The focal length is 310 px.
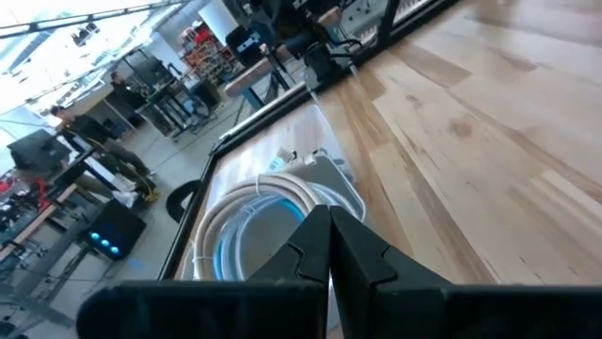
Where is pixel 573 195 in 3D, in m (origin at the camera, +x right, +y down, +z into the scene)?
(0.205, 0.018, 0.229)

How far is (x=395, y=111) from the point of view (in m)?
0.470

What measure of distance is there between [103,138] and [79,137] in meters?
0.357

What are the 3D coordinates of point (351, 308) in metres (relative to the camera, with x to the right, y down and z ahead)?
(0.012, 0.034, 0.077)

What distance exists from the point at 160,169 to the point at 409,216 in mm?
5401

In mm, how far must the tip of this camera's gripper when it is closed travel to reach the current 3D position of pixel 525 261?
188

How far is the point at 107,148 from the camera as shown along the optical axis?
4.191 meters

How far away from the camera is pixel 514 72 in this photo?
37.0 cm

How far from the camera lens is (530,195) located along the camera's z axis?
0.815ft

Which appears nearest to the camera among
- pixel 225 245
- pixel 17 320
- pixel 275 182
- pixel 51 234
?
pixel 275 182

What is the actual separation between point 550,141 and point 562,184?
0.175ft

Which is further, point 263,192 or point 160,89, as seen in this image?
point 160,89

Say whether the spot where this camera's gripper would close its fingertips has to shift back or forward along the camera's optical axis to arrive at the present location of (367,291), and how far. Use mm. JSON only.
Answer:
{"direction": "back", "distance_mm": 46}

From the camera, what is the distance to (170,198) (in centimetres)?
67.4

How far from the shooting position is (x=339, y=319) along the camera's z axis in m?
0.266

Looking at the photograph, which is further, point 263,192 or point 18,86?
point 18,86

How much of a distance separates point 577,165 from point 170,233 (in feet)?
10.643

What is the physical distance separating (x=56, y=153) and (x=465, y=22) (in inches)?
175.47

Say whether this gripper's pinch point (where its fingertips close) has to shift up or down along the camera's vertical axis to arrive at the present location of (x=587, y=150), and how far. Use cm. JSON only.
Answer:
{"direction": "up", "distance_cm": 3.7}

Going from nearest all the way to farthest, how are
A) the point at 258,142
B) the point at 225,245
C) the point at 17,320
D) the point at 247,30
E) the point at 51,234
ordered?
1. the point at 225,245
2. the point at 247,30
3. the point at 258,142
4. the point at 17,320
5. the point at 51,234

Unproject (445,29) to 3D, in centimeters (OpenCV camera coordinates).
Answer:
(27.3, -27.4, 58.1)

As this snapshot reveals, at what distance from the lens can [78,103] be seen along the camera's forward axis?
4.675 metres

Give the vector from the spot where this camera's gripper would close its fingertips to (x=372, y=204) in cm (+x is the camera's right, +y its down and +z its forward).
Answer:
(7.0, 1.8, 24.1)

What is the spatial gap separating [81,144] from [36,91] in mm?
1253

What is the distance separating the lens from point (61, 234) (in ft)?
10.302

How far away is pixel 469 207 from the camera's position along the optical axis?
0.896ft

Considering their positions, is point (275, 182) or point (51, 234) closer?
point (275, 182)
